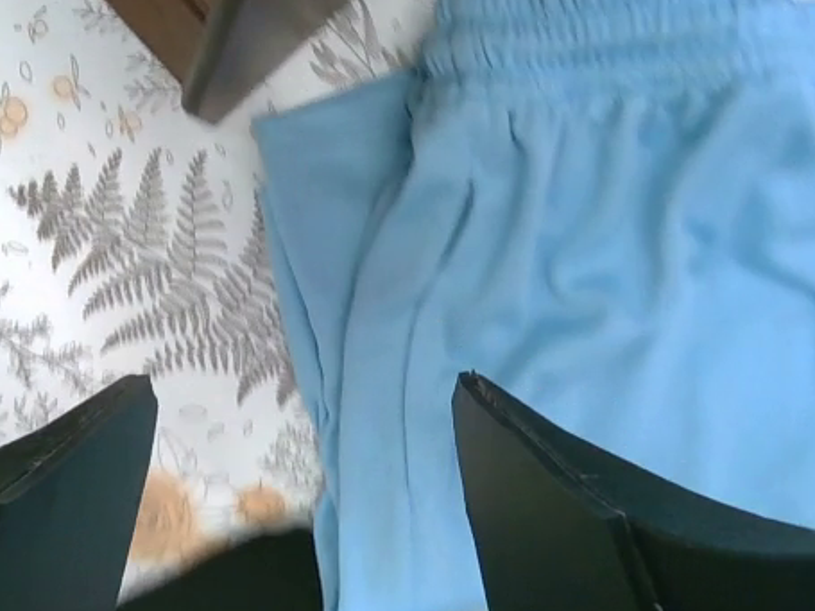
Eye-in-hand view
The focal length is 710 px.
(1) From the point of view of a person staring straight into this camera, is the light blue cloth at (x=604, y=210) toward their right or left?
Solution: Left.
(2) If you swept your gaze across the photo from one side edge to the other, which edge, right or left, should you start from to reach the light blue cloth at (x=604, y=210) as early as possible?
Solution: Right.
